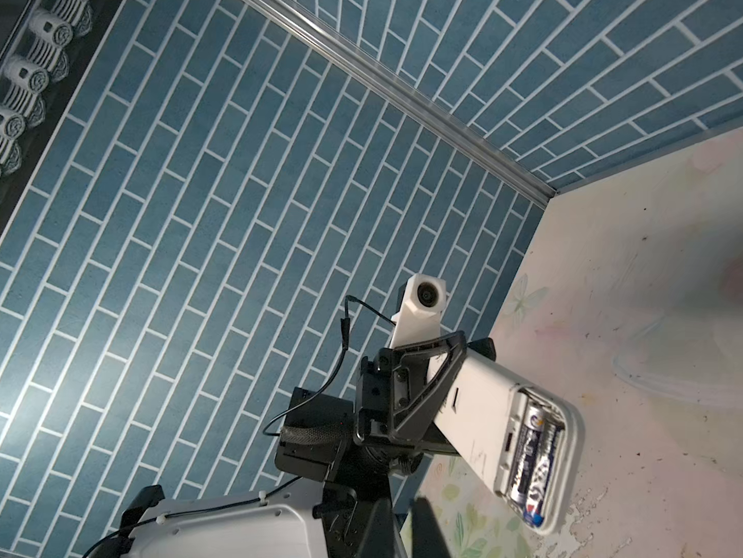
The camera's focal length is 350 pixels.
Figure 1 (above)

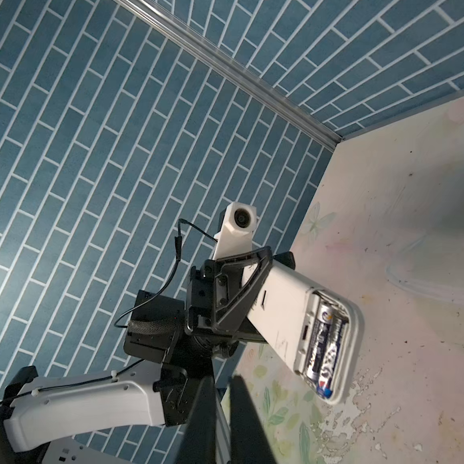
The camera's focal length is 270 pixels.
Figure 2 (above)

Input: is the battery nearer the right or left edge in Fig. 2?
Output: Right
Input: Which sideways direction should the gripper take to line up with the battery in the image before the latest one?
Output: Right
